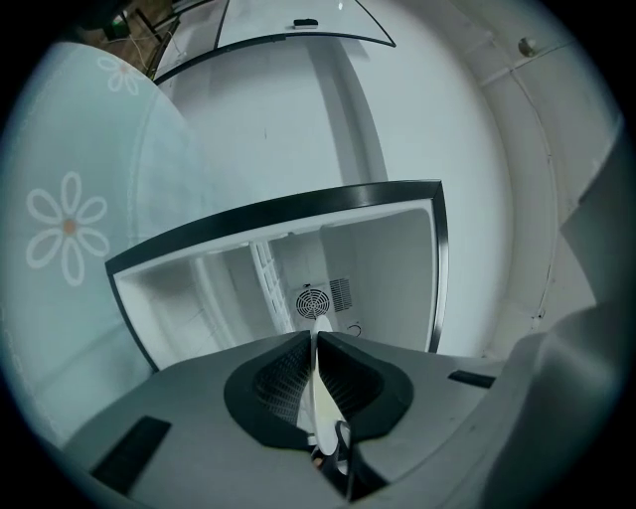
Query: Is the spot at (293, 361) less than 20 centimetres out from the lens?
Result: yep
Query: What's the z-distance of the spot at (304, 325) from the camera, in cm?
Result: 34.6 centimetres
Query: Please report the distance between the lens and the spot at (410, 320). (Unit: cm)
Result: 18.4 centimetres
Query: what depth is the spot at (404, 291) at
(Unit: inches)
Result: 7.4 inches
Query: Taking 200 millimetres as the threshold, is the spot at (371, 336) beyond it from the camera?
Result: yep
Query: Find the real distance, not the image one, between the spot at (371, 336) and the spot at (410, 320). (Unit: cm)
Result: 18.5 centimetres
